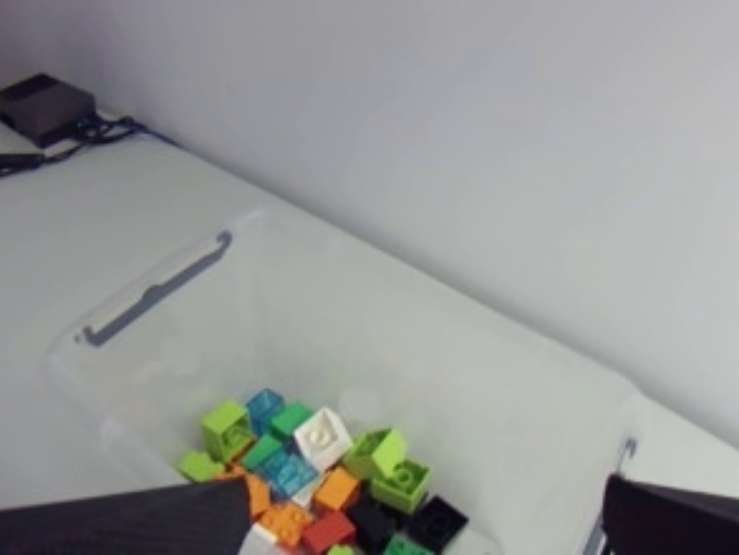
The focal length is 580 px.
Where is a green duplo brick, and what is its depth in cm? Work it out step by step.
Position in the image: (374, 452)
Edge pixels: (354, 476), (399, 431)
Apparent size = sqrt((399 - 354)^2 + (476 - 431)^2) = 64 px
Physical size: about 4.4 cm
Depth = focal length * physical size / apparent size = 580 * 4.4 / 64 = 39.9 cm
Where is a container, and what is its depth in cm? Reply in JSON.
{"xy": [281, 309], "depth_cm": 39.2}
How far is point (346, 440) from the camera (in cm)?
39.6
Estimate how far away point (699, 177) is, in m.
0.424
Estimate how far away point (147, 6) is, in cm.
65.3
